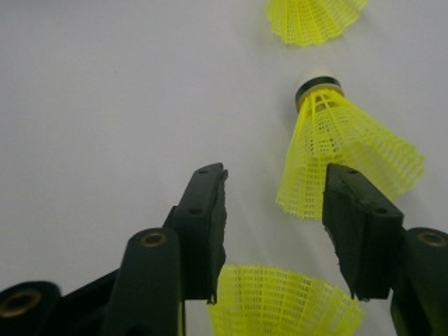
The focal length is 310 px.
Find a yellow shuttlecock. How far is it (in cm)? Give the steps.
Position in the image: (308, 21)
Endpoints: (270, 23), (352, 23)
Size in the image = 352 - 270 = 82 px
Real size ≈ 5.3 cm
Depth = focal length · real size / size in the image = 310 · 5.3 / 82 = 20.0 cm
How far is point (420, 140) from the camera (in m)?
0.178
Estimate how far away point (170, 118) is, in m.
0.184
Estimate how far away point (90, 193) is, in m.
0.170
